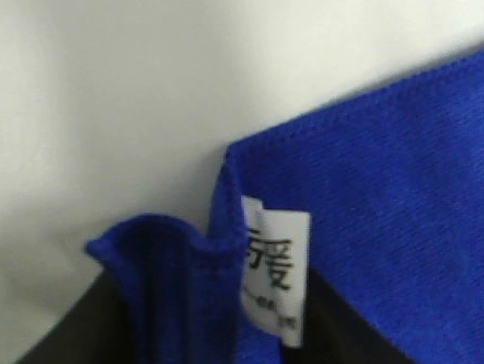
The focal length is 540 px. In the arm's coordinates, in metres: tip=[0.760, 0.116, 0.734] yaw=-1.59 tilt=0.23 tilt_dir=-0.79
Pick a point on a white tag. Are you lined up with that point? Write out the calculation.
White tag: at (276, 272)
Going straight down, the gripper lands at: (203, 309)
Offset right in the picture ≈ 0.010 m
Offset up in the picture ≈ 0.017 m
Picture right, in the arm's axes = (cos(yaw), sin(yaw)) = (cos(-1.59), sin(-1.59)) = (-0.019, -1.000)
Picture up, in the arm's axes = (-sin(yaw), cos(yaw)) = (1.000, -0.019)
Move = offset right × picture right + offset up × picture up = 0.010 × (-0.019, -1.000) + 0.017 × (1.000, -0.019) = (0.017, -0.010) m
New position = tip + move = (0.760, 0.116) + (0.017, -0.010) = (0.777, 0.106) m
Distance to move = √(0.017² + (-0.010)²) = 0.01972 m
Lined up (within 0.02 m)? 0.01972 < 0.02, so yes
